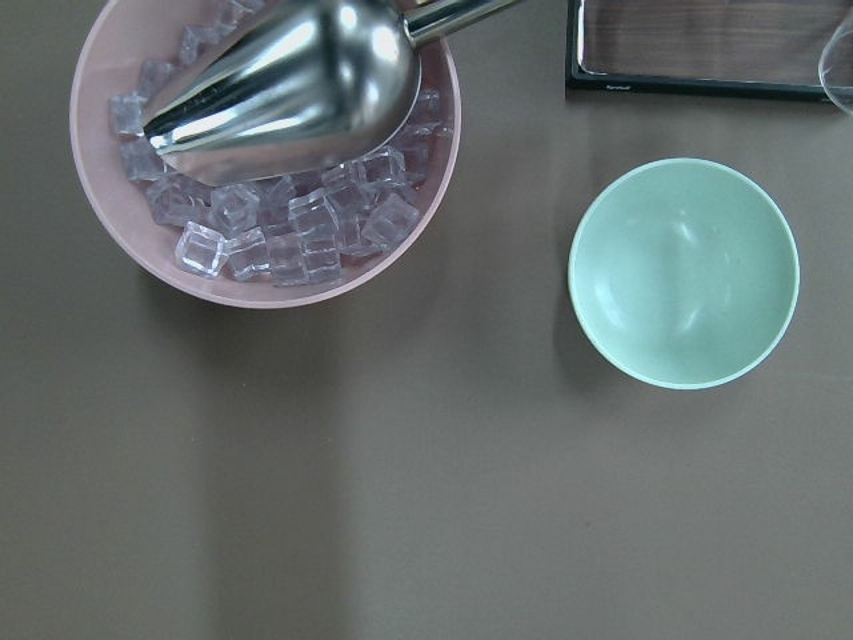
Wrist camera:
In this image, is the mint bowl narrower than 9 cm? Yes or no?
No
